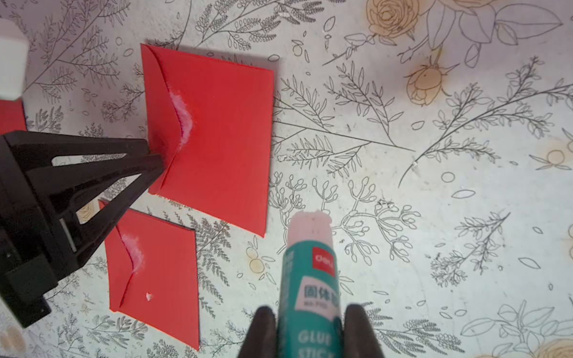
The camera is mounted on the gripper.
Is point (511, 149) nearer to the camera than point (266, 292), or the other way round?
point (511, 149)
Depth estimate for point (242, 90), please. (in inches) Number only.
8.0
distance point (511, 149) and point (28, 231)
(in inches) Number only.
9.5
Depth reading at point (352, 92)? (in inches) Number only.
6.9
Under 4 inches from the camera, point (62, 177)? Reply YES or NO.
NO
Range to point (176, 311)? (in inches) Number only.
11.5
